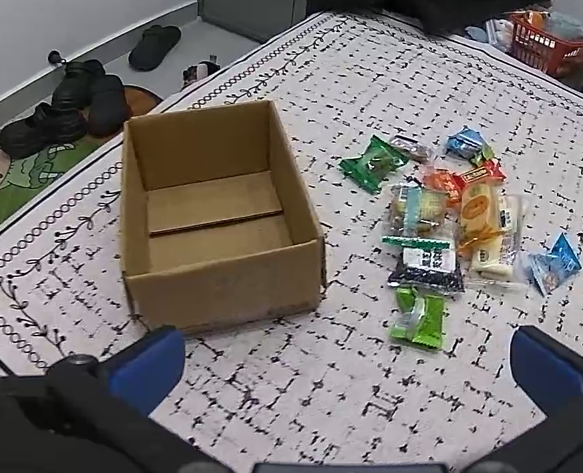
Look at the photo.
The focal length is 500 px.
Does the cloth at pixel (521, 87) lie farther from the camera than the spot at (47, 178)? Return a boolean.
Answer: false
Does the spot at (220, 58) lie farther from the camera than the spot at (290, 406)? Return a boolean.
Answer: true
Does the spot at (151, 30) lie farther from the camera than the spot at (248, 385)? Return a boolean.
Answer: true
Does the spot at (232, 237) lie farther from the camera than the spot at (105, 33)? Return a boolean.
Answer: false
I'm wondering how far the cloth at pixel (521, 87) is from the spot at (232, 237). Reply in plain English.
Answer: Close to 0.534 m.
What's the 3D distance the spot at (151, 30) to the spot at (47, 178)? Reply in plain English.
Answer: approx 0.698 m
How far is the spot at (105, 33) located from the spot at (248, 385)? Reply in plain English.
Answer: It comes to 1.484 m.
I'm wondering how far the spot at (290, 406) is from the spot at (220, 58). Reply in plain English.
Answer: It's about 1.452 m.
